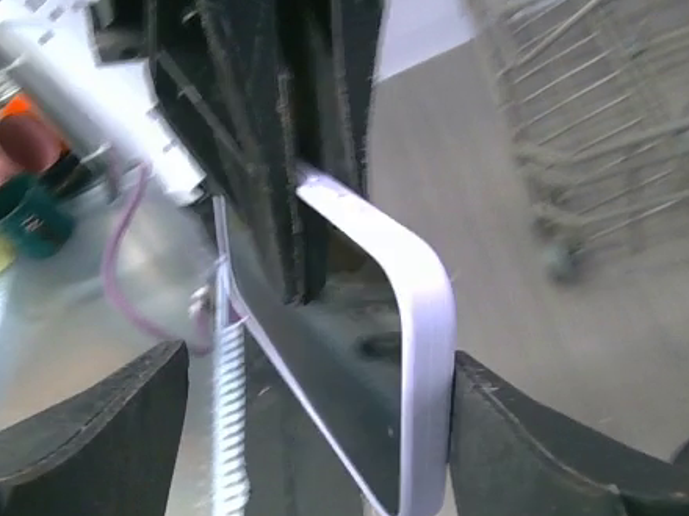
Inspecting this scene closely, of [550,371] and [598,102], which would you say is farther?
[598,102]

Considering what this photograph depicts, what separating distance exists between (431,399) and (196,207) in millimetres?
405

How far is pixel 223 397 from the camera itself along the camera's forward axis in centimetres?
54.6

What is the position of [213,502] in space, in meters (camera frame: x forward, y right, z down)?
(0.486, -0.107, 0.200)

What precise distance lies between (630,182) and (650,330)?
0.138 metres

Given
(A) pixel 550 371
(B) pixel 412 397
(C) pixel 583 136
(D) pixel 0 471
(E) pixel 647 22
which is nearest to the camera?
(D) pixel 0 471

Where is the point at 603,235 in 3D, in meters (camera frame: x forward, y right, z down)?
(0.487, 0.202, -0.017)

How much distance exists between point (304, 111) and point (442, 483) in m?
0.102

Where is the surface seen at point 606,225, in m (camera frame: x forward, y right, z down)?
(0.491, 0.206, -0.025)

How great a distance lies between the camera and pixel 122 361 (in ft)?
2.060

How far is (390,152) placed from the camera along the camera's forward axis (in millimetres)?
649

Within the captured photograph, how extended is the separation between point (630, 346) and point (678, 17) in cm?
33.8

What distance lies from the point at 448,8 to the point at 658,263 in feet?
1.435

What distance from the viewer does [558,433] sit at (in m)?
0.090

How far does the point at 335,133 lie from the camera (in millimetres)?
162

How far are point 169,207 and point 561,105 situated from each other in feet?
1.521

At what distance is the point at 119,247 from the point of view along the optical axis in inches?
29.75

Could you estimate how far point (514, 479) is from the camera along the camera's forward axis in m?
0.091

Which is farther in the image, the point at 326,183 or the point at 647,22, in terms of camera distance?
the point at 647,22

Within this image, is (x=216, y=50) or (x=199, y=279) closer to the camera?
(x=216, y=50)

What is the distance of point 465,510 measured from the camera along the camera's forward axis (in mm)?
119

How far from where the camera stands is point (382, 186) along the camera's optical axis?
62.4 cm

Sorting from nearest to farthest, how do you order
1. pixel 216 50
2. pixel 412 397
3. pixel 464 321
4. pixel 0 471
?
pixel 0 471 → pixel 412 397 → pixel 216 50 → pixel 464 321
